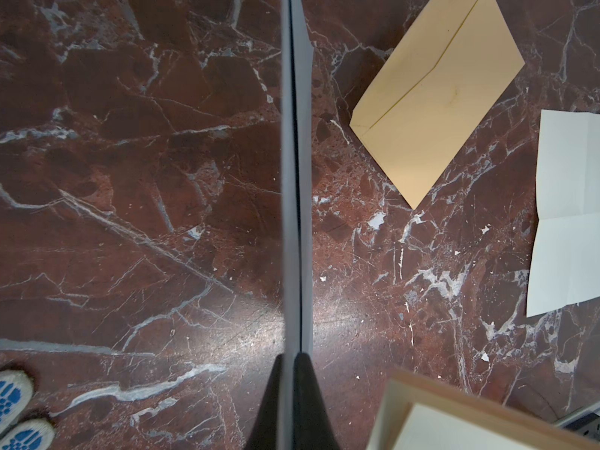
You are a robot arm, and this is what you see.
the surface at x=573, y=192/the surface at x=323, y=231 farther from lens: The surface at x=573, y=192.
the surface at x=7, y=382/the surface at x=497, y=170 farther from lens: The surface at x=497, y=170.
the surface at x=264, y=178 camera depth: 21.6 cm.
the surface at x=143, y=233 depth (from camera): 19.0 cm.
